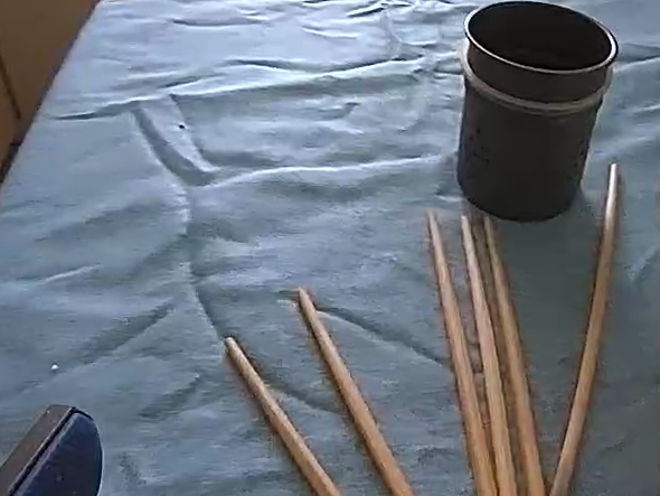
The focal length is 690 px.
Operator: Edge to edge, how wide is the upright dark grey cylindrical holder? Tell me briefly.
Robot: Maybe 71 millimetres.
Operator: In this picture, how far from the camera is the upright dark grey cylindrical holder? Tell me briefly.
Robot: 330 millimetres or so.
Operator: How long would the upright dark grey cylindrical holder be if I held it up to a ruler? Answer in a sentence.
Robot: I make the upright dark grey cylindrical holder about 125 millimetres.
